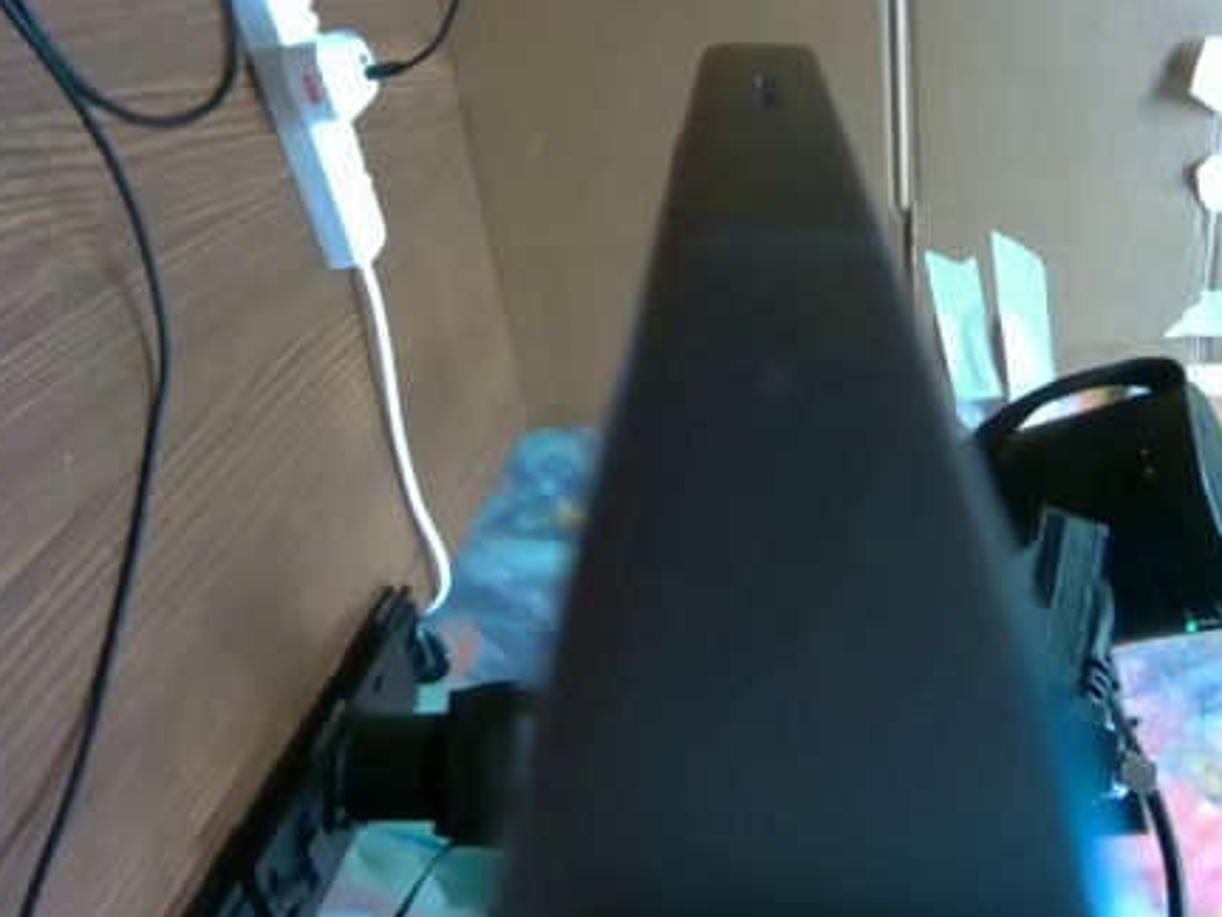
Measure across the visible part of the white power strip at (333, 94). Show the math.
True size: about 6.8 cm
Opposite edges: (271, 117), (373, 80)
Apparent size = sqrt((373 - 271)^2 + (117 - 80)^2) = 109 px
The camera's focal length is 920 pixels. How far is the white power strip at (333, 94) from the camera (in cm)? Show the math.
Depth = focal length * true size / apparent size = 920 * 6.8 / 109 = 57.4 cm
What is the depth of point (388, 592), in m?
0.691
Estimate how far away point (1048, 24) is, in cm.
84.9
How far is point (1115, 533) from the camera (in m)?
0.208
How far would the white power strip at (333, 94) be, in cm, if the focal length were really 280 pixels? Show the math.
Depth = focal length * true size / apparent size = 280 * 6.8 / 109 = 17.5 cm
